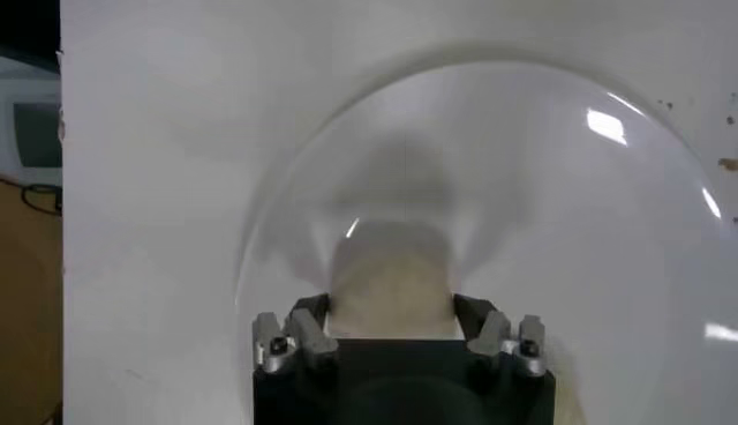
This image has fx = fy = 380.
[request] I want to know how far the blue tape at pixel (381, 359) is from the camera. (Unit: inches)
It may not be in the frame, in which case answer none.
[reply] none
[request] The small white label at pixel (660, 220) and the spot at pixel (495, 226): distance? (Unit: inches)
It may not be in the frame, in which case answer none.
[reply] none
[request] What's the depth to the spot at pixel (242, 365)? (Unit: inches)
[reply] 9.5in or so.
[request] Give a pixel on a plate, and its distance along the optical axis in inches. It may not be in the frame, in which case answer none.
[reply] (519, 173), 9.7in
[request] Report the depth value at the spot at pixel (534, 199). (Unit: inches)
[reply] 9.8in, roughly.
